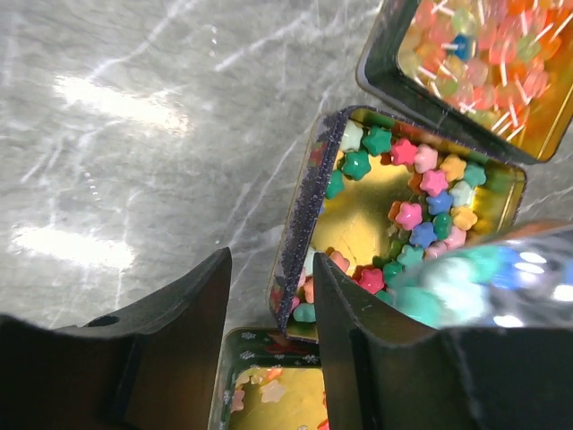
Query: Which one is deeper in the image, the spot at <192, 114> or the spot at <368, 219>?
Result: The spot at <368, 219>
Query: Which is nearer to us in this shot, the spot at <400, 20> or the spot at <345, 390>?
Result: The spot at <345, 390>
Query: How far from the camera would you say the spot at <89, 203> is?
Result: 9.5 in
Query: In this image, is the spot at <194, 50> over 5 in away from the camera? Yes or no?
Result: Yes
Query: Find the distance between the spot at <78, 147> and the camera.
Result: 9.2 in
Query: What is the Euclidean distance between the spot at <194, 50> and the spot at <345, 390>?
Result: 9.5 in
